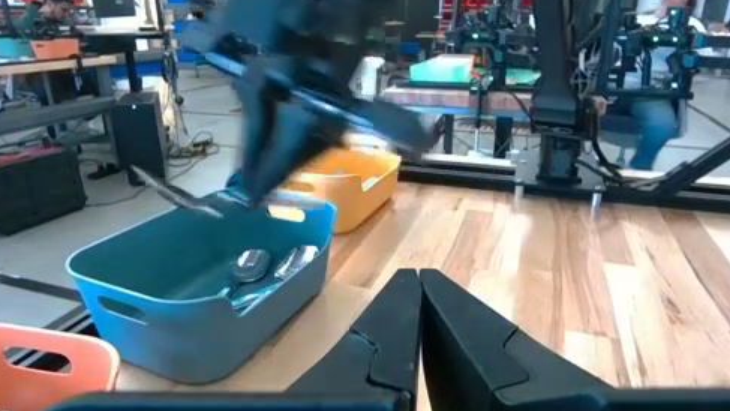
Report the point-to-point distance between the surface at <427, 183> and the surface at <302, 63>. Somewhere around 50.3 centimeters.
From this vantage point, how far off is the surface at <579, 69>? It's roughly 62.9 centimeters from the lens.
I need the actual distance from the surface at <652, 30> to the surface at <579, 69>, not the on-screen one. Around 129.2 centimeters, point to point.
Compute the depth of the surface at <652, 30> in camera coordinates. About 162.8 centimeters from the camera.
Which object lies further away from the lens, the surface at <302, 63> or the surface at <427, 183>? The more distant is the surface at <427, 183>.
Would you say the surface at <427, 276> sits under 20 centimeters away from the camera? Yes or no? Yes
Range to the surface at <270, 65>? It's 29.3 centimeters away.
